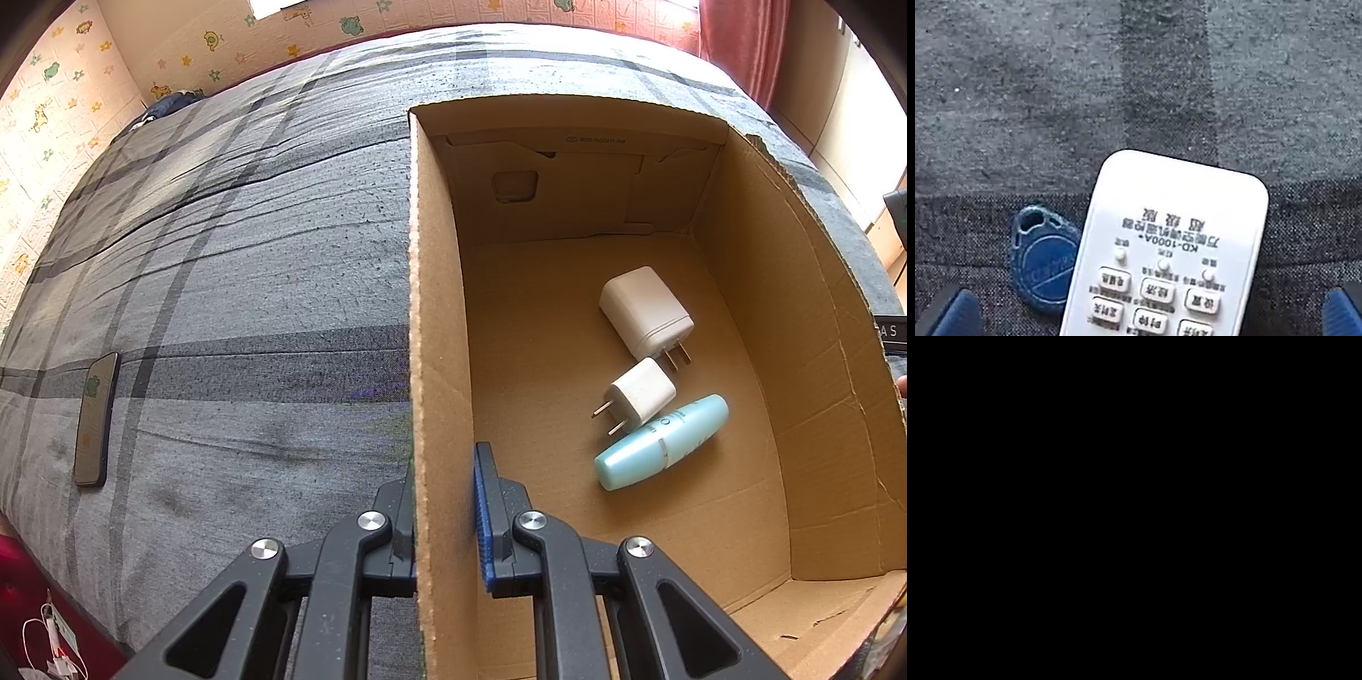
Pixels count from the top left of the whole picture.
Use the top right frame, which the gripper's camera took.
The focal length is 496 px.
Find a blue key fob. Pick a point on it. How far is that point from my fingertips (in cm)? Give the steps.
Where the fingertips would meet: at (1159, 290), depth ≈ 12.9 cm
Blue key fob: at (1040, 259), depth ≈ 14.2 cm
Ahead = object depth - fingertip depth = 14.2 - 12.9 = 1.3 cm
Right of the fingertips ≈ -3.5 cm
Down from the fingertips ≈ -0.5 cm
Distance = √(ahead² + right² + down²) = √(1.3² + (-3.5)² + (-0.5)²) = 3.8 cm
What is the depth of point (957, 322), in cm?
9.7
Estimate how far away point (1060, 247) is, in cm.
14.4
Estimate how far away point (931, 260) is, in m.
0.148
